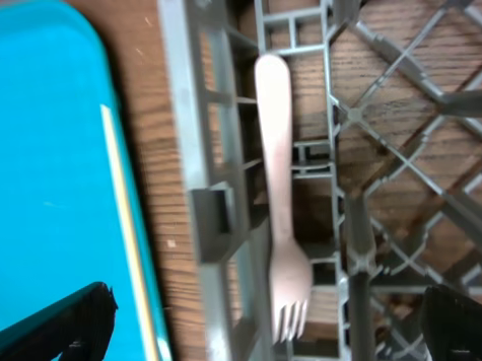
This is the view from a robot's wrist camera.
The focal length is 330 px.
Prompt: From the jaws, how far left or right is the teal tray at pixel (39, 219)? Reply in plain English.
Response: To line the gripper up with the teal tray at pixel (39, 219), it needs to move 0.189 m left.

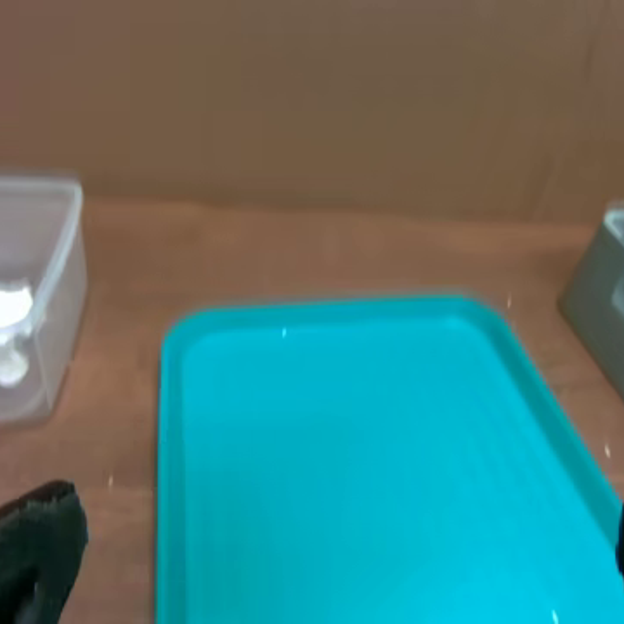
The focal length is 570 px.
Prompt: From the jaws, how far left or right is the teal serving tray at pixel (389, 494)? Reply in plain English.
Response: To line the gripper up with the teal serving tray at pixel (389, 494), it needs to move 0.024 m right.

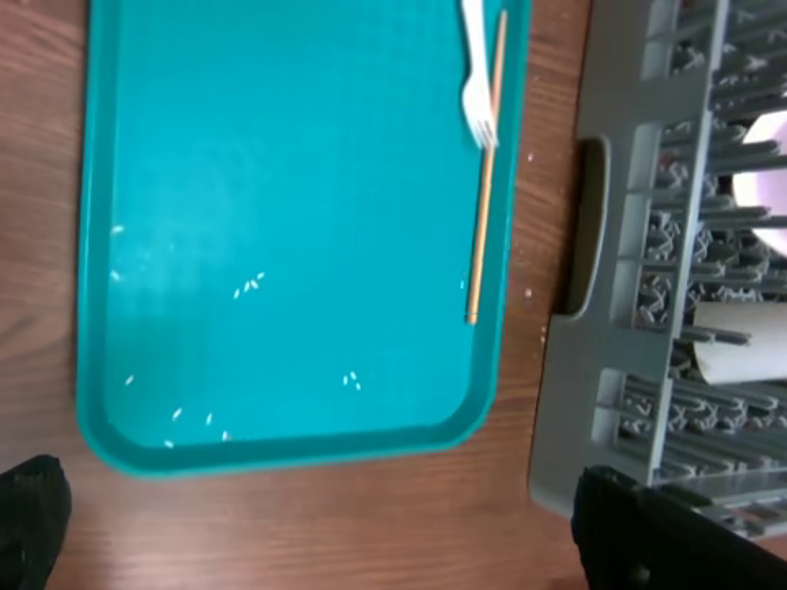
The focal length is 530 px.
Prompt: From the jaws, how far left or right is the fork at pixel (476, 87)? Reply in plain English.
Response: To line the gripper up with the fork at pixel (476, 87), it needs to move 0.113 m right.

